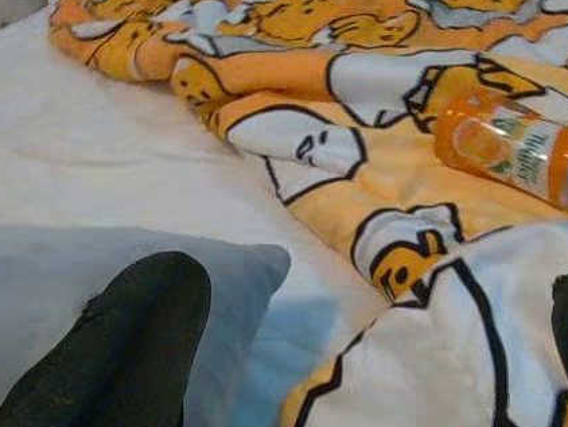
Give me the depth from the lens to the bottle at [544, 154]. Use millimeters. 325
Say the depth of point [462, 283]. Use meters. 0.246
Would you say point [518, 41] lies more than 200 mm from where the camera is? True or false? true
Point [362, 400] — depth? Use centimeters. 25.8
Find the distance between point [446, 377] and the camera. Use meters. 0.231
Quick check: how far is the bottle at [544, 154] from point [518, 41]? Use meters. 0.237
